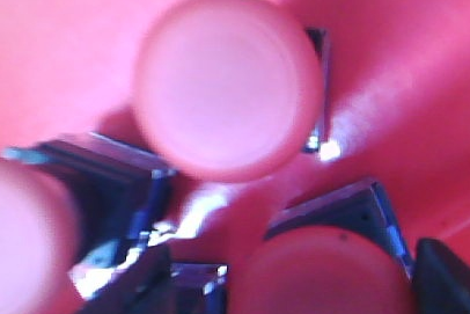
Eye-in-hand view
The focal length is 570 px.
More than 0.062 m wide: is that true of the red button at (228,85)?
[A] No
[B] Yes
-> A
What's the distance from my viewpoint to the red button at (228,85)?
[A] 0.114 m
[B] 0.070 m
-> A
